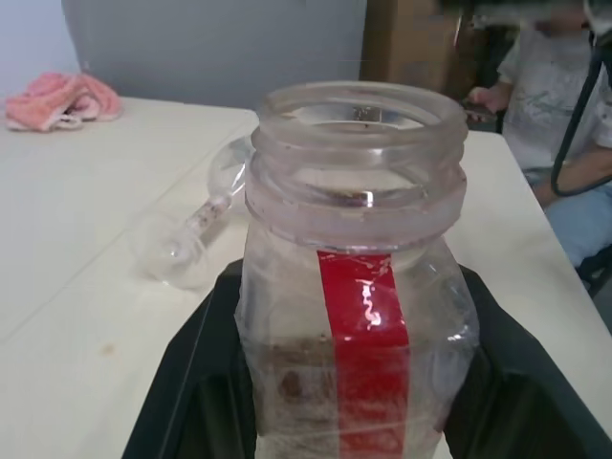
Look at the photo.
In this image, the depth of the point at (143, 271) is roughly 0.31 metres.
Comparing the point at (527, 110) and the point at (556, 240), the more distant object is the point at (527, 110).
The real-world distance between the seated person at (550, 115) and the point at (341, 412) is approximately 1.12 metres.
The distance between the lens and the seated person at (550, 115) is 0.95 metres.
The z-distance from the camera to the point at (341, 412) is 0.06 metres.
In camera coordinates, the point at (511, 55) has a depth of 0.95 metres.
